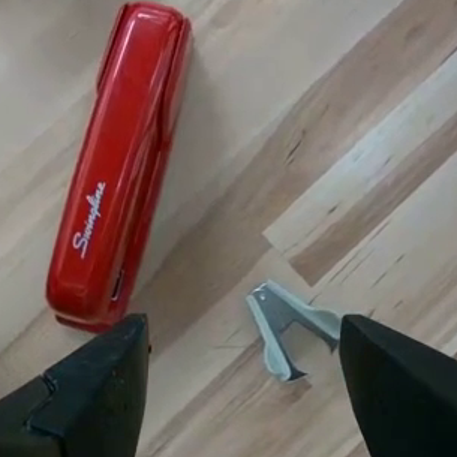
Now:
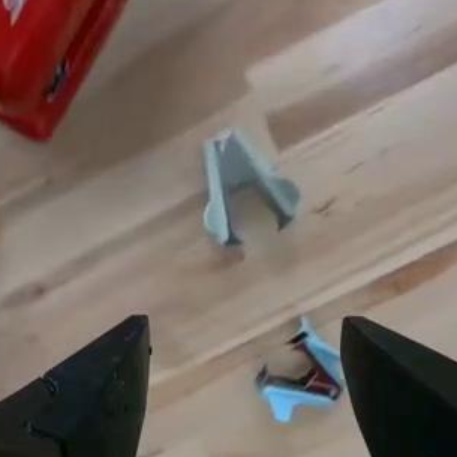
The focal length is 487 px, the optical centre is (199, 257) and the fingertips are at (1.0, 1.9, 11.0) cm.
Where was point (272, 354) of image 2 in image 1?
out of view
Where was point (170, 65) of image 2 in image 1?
[202, 243]
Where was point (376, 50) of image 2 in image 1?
[364, 183]
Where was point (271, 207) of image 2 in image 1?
[319, 335]
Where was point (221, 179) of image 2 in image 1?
[268, 323]
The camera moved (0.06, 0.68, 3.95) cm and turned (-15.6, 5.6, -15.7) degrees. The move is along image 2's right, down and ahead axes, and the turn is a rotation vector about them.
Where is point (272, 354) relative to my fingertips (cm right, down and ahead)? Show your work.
In image 1: out of view, so can't triangulate
Depth ≈ 28.5 cm
Right of the camera = (x − centre x) × depth ÷ focal length = (272 − 199) × 28.5 ÷ 487 = 4.3 cm
Down from the camera = (y − centre y) × depth ÷ focal length = (354 − 257) × 28.5 ÷ 487 = 5.7 cm
From the fingertips = (right, down, depth) − fingertips = (4.3, 5.7, 28.5) − (1.0, 1.9, 11.0) = (3.3, 3.8, 17.5) cm
Between the fingers? no
